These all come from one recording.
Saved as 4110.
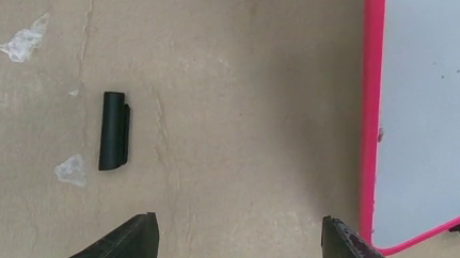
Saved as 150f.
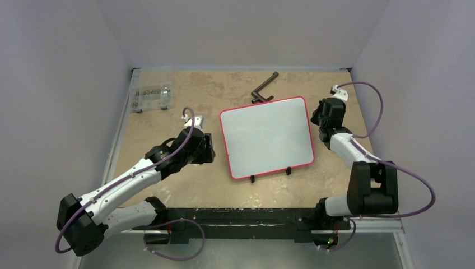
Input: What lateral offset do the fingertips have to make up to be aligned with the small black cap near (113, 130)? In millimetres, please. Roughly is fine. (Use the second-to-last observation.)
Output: left by 70 millimetres
